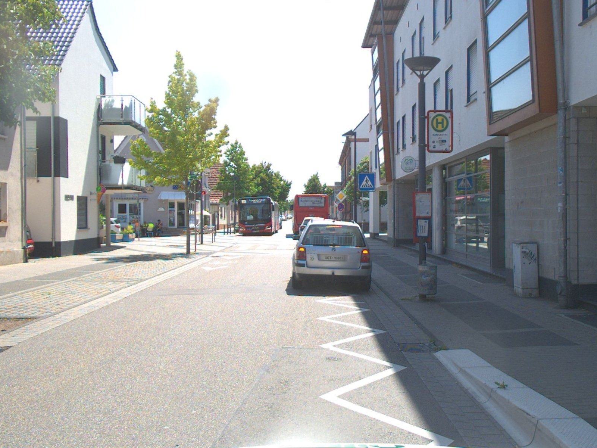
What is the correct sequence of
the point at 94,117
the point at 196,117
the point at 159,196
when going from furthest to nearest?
the point at 159,196
the point at 94,117
the point at 196,117

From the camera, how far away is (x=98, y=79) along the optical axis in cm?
2937

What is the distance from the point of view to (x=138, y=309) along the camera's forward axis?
34.6ft

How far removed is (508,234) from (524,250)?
73.3 inches

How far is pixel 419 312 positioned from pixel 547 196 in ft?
10.9

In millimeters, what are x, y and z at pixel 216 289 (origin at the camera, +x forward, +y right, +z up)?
(13025, -1747, -1348)

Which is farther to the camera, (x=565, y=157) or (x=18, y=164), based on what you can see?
(x=18, y=164)

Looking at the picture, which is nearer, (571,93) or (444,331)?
(444,331)

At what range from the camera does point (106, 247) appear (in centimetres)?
2970

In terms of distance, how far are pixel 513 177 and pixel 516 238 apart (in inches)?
49.5

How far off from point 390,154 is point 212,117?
9.17 metres

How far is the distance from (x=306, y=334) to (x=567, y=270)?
4.69 m

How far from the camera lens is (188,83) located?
84.9 ft

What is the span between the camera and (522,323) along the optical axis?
8.41 meters

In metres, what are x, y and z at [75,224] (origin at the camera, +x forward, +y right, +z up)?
(26.23, -9.51, -0.03)

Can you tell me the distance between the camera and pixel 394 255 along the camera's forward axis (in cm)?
2338

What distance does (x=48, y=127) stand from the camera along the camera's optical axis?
967 inches

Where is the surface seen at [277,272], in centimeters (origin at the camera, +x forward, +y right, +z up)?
(1688, -57, -130)

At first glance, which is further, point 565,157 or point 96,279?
point 96,279

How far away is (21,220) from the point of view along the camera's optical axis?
2118 centimetres

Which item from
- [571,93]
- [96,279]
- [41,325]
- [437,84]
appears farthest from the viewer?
[437,84]

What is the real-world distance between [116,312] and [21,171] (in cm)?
1296

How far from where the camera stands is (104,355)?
686cm
